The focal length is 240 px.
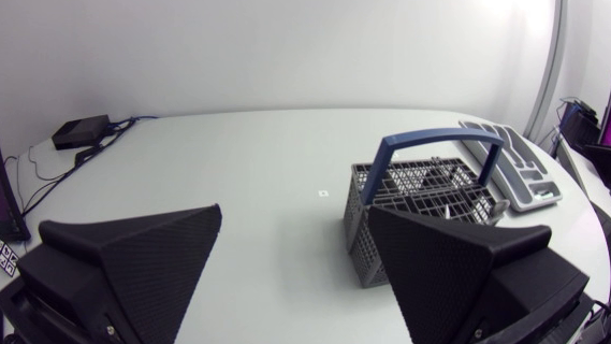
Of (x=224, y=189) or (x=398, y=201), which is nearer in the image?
(x=398, y=201)

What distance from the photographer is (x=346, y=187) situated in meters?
0.490

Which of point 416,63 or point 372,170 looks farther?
point 416,63

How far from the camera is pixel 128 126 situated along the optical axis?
63.0 cm

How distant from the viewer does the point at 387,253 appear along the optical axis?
8.9cm

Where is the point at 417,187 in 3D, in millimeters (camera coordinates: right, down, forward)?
(155, 24, 313)

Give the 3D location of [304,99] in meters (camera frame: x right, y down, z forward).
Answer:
(-0.002, -0.231, 0.753)

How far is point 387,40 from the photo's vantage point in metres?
0.652

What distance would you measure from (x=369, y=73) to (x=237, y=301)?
0.721 meters

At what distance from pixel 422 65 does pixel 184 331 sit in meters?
0.944

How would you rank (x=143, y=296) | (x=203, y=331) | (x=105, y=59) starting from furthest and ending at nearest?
(x=105, y=59), (x=203, y=331), (x=143, y=296)

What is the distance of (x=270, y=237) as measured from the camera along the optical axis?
0.390m

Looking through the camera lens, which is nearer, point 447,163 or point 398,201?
point 398,201

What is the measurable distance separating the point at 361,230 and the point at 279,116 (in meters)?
0.497

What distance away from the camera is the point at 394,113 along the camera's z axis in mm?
774

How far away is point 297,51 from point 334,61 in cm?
11.8

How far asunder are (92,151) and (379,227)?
79.4 centimetres

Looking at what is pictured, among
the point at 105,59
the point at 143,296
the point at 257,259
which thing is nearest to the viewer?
the point at 143,296

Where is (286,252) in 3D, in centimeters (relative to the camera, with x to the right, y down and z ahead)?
(-3.0, 12.7, 37.1)

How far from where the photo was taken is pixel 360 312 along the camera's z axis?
0.966 feet

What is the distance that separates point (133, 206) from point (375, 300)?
47.4 cm

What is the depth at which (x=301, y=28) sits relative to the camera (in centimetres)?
60.1

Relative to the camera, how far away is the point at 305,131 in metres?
0.654
